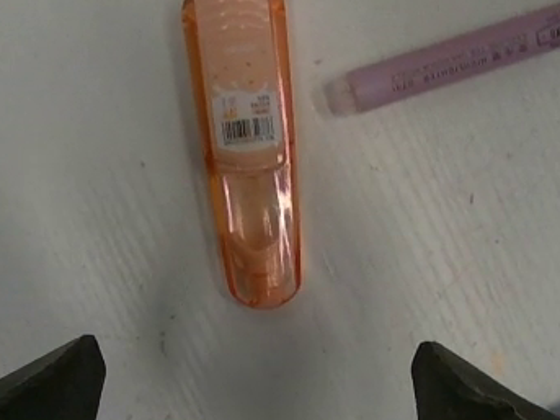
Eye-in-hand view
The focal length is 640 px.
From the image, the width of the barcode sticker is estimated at 17 millimetres.
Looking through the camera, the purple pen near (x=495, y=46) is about 164 millimetres away.
